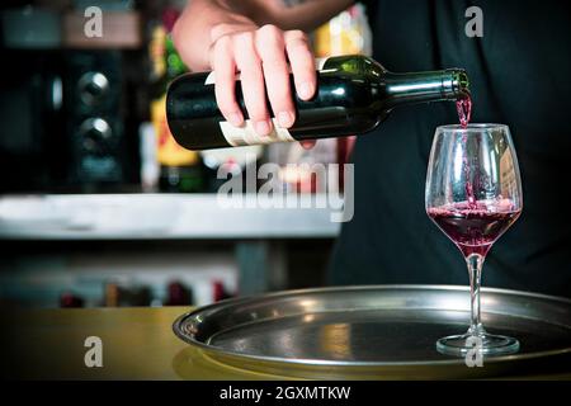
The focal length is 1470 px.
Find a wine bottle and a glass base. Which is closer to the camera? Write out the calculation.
Wine bottle: at (316, 116), depth ≈ 148.1 cm
Glass base: at (477, 344), depth ≈ 131.5 cm
Comparison: 131.5 < 148.1
Closer to the camera: glass base
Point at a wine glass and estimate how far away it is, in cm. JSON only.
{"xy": [473, 211], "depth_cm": 135.2}
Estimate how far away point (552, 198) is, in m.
1.837
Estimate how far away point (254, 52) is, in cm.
142.4
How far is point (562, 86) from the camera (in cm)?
183.4
